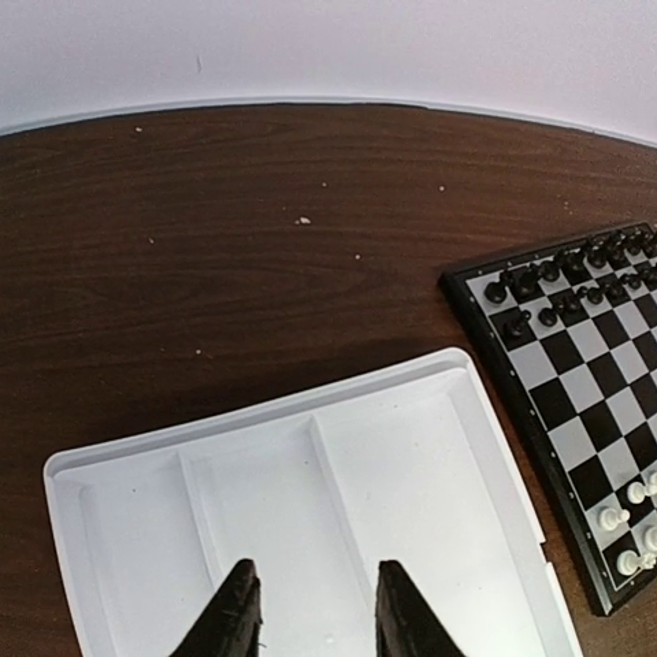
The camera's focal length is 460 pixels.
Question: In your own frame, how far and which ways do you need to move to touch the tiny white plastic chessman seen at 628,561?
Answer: The arm brings its fingertips to the tiny white plastic chessman seen at 628,561 by translating the gripper 21.3 centimetres right, 15.1 centimetres down and 9.7 centimetres forward.

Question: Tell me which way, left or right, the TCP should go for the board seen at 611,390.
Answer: The lateral correction needed for the board seen at 611,390 is to the right.

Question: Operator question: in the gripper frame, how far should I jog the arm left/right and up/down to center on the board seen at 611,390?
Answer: In gripper coordinates, pointing the fingers straight at the board seen at 611,390 calls for a shift of 22.6 centimetres right and 7.4 centimetres down.

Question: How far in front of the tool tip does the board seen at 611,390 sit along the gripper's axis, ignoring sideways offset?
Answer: Along the tool axis, the board seen at 611,390 sits beyond the tool tip by 20.3 centimetres.

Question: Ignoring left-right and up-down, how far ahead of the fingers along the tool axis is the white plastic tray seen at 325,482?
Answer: In the pointing direction, the distance still to close between the jaws and the white plastic tray seen at 325,482 is 15.4 centimetres.

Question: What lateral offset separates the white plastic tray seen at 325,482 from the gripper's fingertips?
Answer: The left/right gap between the gripper fingers and the white plastic tray seen at 325,482 measures 0.3 centimetres right.

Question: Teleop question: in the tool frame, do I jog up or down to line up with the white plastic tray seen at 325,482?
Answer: For pointing at the white plastic tray seen at 325,482, the required vertical shift in the end effector's frame is down.

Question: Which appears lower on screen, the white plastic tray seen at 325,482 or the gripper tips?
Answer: The gripper tips are lower in the image.

